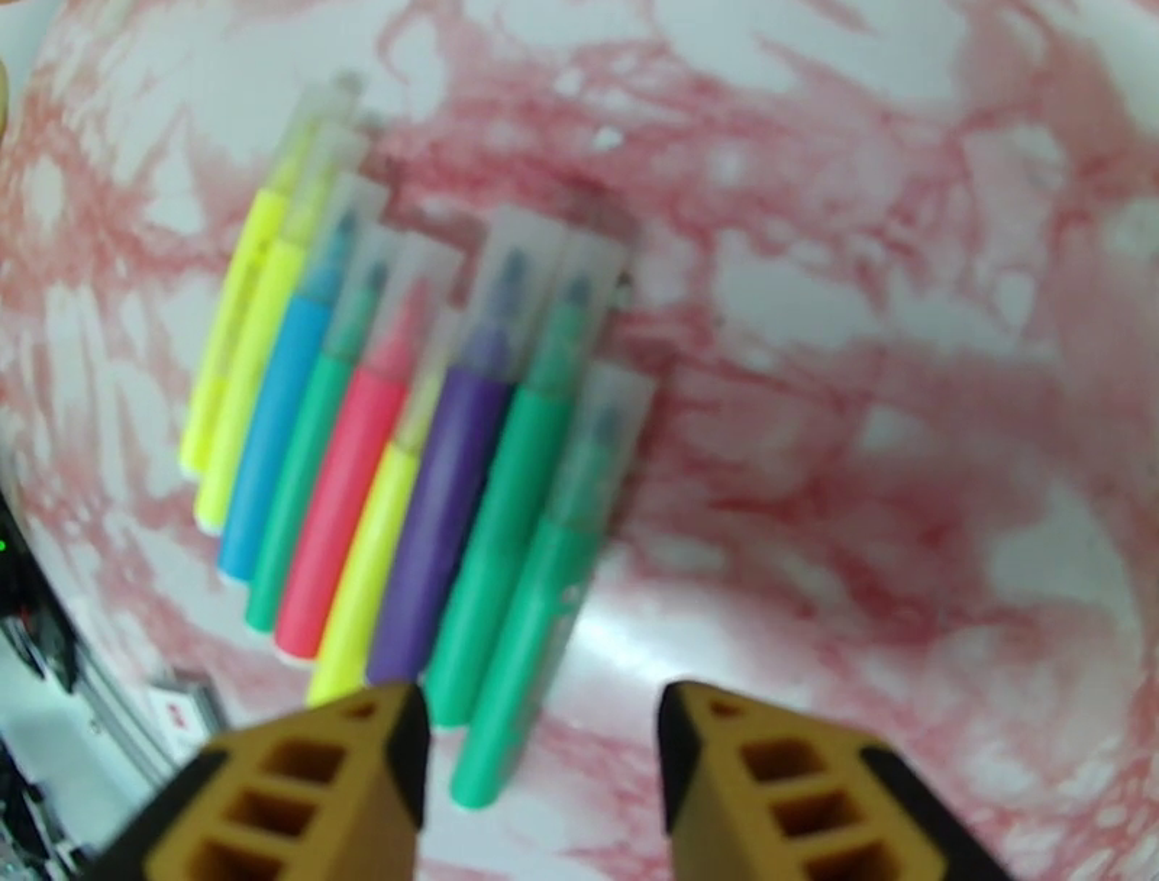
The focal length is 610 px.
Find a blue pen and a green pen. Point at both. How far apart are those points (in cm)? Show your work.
Blue pen: pixel (355, 203), depth ≈ 14.7 cm
Green pen: pixel (617, 396), depth ≈ 12.9 cm
Gap across the image ≈ 8.4 cm
Depth gap = 14.7 - 12.9 = 1.8 cm
Straight-line distance = √(gap across the image² + depth gap²) = √(8.4² + 1.8²) = 8.6 cm
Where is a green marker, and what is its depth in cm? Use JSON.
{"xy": [375, 249], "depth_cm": 14.4}
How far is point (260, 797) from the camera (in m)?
0.055
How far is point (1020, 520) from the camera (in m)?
0.104
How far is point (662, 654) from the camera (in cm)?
13.7
